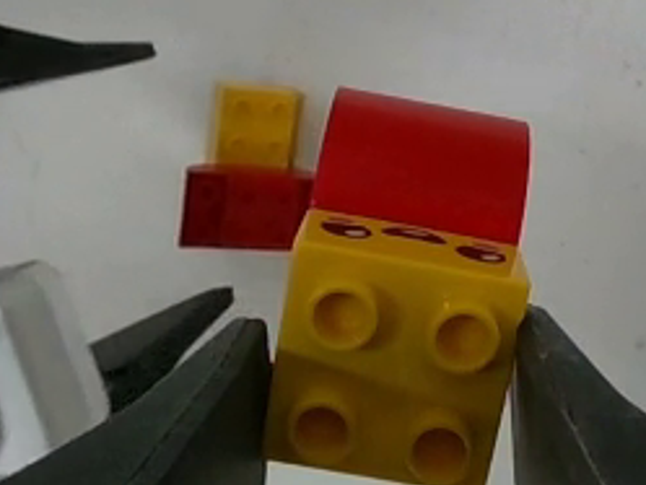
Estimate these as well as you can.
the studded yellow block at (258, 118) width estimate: 3 cm
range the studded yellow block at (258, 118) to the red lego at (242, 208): 4 cm
